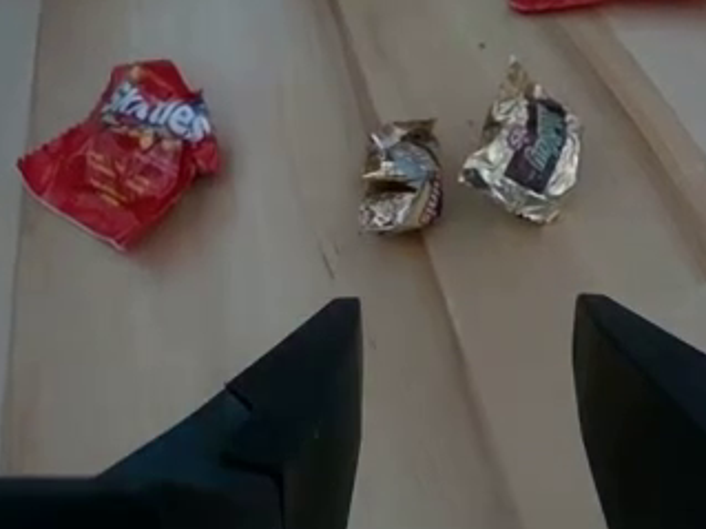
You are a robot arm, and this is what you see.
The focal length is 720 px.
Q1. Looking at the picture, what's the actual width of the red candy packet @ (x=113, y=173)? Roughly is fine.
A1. 6 centimetres.

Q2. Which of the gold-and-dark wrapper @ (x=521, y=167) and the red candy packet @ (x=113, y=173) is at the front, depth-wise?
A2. The gold-and-dark wrapper.

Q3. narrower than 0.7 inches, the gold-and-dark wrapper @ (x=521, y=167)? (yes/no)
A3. No.

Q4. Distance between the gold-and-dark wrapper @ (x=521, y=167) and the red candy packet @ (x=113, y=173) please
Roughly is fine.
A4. 14 centimetres.

